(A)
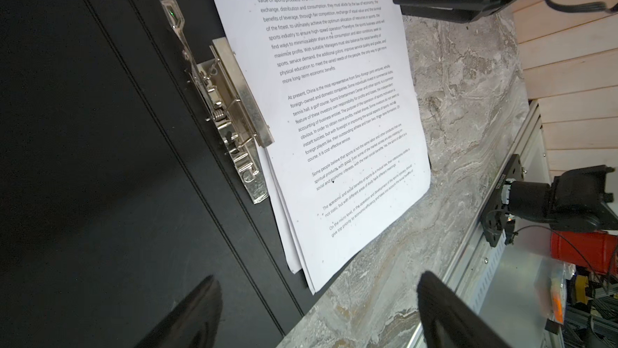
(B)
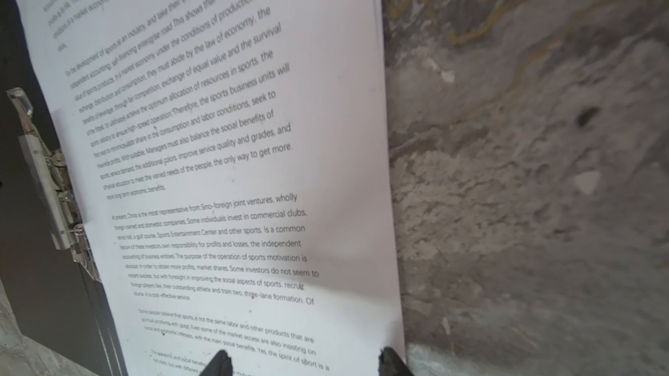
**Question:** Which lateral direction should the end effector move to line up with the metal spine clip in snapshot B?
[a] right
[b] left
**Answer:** [b] left

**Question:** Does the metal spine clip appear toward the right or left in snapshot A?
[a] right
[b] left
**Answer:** [b] left

